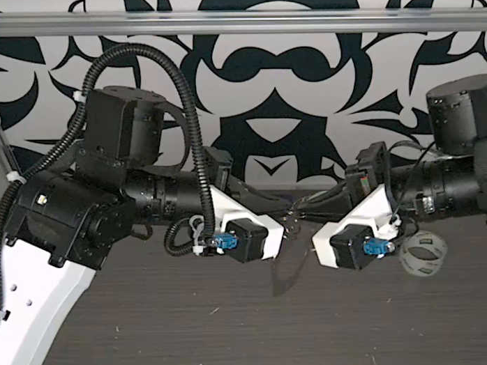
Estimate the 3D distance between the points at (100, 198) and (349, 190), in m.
0.23
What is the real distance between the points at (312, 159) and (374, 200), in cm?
74.8
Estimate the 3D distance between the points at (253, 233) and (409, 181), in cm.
15.7
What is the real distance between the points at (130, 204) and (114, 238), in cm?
3.4
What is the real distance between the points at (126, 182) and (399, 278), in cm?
75.8
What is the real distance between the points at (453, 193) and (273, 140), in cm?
74.5
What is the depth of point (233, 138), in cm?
116.6
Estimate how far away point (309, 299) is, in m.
1.05
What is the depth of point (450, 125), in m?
0.45
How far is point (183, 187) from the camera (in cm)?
50.7
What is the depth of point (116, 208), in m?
0.44
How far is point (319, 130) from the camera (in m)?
1.16
